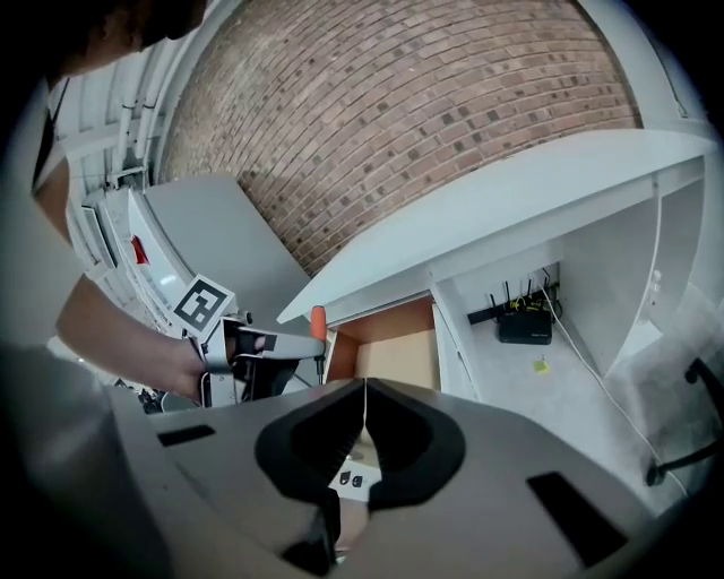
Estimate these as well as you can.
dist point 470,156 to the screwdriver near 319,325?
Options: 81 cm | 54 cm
81 cm
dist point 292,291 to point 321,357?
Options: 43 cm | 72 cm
72 cm
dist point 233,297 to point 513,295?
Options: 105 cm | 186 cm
105 cm
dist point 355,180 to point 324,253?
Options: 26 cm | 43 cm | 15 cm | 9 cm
43 cm
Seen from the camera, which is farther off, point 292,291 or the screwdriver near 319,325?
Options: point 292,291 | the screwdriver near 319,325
point 292,291
